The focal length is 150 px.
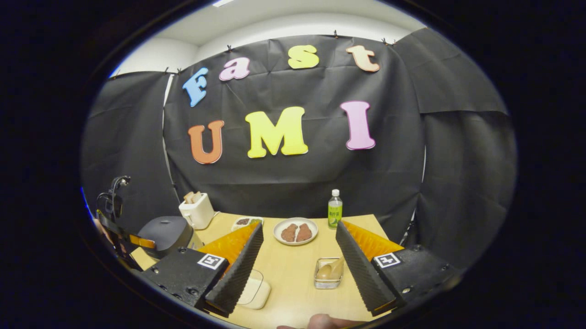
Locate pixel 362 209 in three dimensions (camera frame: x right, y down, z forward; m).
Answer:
(0.431, 0.307, 0.839)

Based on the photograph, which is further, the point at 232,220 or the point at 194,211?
the point at 232,220

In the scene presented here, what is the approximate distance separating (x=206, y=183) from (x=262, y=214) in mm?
468

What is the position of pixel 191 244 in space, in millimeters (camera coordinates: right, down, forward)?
(-361, 303, 342)

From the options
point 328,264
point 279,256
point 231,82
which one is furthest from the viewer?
point 231,82

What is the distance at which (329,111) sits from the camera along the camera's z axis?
777mm

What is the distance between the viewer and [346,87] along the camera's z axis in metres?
0.729

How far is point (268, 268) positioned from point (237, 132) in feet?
2.734

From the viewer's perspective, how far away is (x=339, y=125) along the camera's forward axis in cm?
77.5

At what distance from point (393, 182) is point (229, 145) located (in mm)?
1074

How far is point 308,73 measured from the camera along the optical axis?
2.416 ft

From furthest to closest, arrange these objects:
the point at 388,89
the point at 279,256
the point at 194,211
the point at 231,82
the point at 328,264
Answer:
the point at 231,82, the point at 388,89, the point at 194,211, the point at 279,256, the point at 328,264

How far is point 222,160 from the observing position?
34.15 inches

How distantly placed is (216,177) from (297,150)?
0.576 metres

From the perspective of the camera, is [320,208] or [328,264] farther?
[320,208]

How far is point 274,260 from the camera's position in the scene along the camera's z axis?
44.3 centimetres

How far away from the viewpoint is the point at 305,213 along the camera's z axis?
0.872 metres

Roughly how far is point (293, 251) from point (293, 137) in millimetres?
660

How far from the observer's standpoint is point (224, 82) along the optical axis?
2.517ft

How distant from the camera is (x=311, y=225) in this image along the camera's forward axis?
643 mm

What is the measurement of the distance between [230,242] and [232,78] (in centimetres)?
108.3

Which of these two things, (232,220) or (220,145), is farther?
(220,145)

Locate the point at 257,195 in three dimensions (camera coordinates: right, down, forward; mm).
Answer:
(-233, 198, 881)
